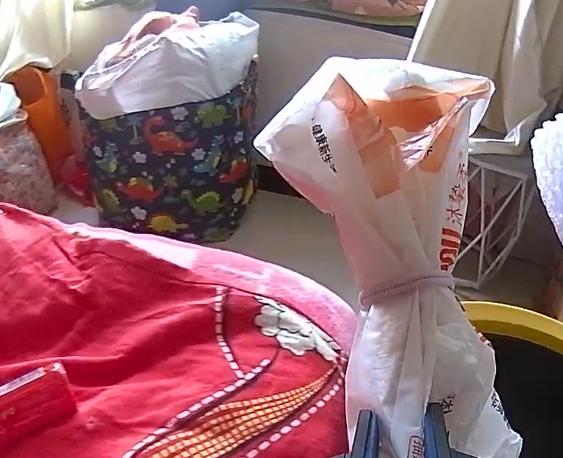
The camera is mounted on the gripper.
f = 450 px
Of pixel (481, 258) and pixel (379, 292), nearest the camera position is pixel (379, 292).
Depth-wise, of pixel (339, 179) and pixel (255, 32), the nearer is pixel (339, 179).
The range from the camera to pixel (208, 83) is 3.6 ft.
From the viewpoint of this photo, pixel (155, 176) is 3.9 ft away.
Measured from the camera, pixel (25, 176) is 4.2 ft away.
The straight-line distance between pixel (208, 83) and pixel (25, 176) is 2.2 ft.
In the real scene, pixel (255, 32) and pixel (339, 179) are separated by 4.0 ft, point to point.
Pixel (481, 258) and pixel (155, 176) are 3.2 ft apart.
